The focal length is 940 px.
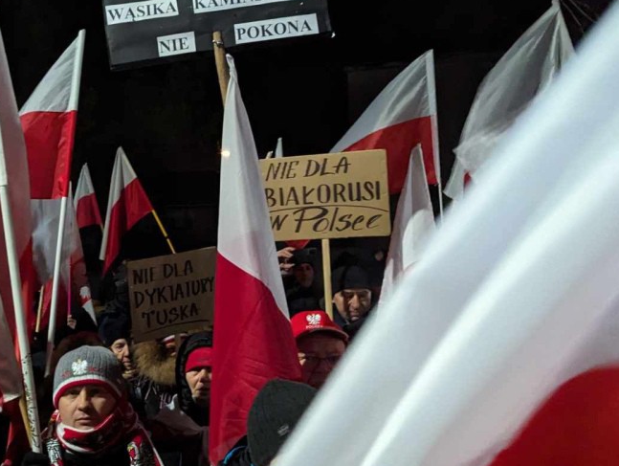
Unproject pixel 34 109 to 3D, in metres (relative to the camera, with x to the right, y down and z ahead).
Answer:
(-1.69, -0.76, 5.67)

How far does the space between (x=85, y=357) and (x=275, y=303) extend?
725 millimetres

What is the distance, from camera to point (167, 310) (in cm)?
492

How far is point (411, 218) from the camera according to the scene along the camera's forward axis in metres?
5.49

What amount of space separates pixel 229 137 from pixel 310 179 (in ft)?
3.65

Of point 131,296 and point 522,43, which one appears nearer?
point 131,296

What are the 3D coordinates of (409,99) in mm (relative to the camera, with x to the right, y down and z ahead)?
(642, -862, 6213)

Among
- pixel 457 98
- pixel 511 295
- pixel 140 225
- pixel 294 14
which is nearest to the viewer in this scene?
pixel 511 295

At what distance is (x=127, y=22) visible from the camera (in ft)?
16.9

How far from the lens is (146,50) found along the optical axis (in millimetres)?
5177

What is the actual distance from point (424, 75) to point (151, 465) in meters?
3.77

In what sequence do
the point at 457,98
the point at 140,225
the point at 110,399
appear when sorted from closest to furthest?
the point at 110,399 → the point at 140,225 → the point at 457,98

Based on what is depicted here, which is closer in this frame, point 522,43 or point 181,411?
point 181,411

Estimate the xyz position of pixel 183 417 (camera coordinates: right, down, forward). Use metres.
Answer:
(-0.55, 0.80, 4.06)

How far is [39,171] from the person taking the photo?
5.53 metres

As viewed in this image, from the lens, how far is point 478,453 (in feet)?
3.26

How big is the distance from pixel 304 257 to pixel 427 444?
22.0 feet

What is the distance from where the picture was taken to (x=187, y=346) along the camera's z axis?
15.2 feet

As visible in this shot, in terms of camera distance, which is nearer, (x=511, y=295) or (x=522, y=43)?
(x=511, y=295)

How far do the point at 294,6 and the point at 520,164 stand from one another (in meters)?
4.49

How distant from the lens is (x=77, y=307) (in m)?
7.63

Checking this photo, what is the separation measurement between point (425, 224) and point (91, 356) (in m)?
2.69

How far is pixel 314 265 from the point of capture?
8098mm
